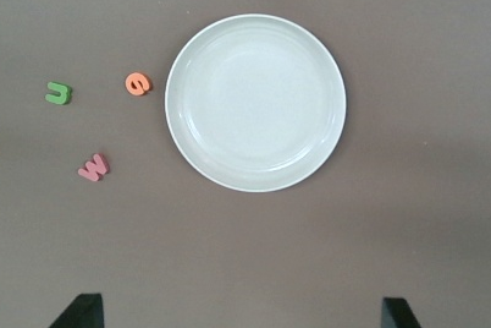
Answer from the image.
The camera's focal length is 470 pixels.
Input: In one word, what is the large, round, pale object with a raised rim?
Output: Plate
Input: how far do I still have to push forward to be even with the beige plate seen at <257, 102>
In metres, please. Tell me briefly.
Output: 0.382 metres ahead.
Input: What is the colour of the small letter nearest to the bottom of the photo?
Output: Pinkish red
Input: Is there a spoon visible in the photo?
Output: No, there is no spoon visible in the photo.
